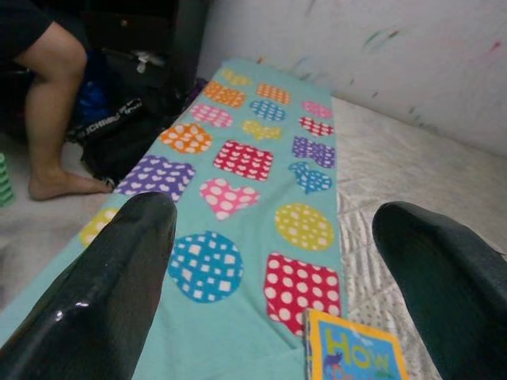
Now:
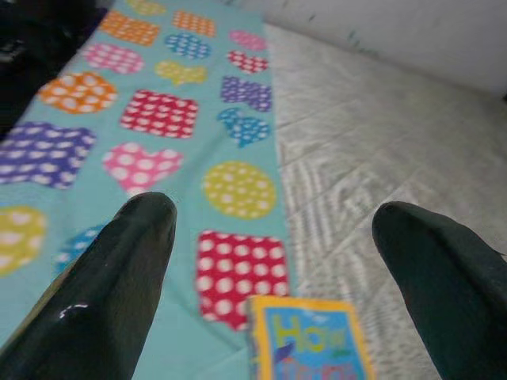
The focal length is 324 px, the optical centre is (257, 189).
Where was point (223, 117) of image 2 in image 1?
[293, 168]
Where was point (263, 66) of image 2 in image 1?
[329, 131]
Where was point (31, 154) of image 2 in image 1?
[152, 177]
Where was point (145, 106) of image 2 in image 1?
[232, 153]
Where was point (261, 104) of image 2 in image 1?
[325, 162]
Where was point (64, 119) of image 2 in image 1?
[175, 155]
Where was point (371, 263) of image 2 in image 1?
hidden
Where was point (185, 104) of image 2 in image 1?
[263, 154]
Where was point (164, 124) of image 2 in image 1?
[246, 168]
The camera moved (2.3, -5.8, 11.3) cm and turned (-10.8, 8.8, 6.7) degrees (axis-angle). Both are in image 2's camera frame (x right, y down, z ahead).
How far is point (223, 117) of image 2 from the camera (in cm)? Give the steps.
Match in image 1: (293, 168)
Lens distortion: small
With the camera's turn undone = (293, 168) rotated by (10.8, -8.8, -6.7) degrees = (237, 104)
Shift in x = 237 - 223 = 14 px
Pixels from centre = 237 - 257 = -20 px
Depth = (focal length × move right - pixels from centre × move ahead) / shift = (324 × 2.3 - (-20) × 11.3) / 14 = (745.2 - (-226)) / 14 = 971.2 / 14 = 69.4 cm
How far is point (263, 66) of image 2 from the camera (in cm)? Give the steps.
Match in image 1: (329, 131)
Lens distortion: small
With the camera's turn undone = (329, 131) rotated by (10.8, -8.8, -6.7) degrees = (270, 61)
Shift in x = 270 - 263 = 7 px, too small to triangulate
Depth ≈ 95.4 cm
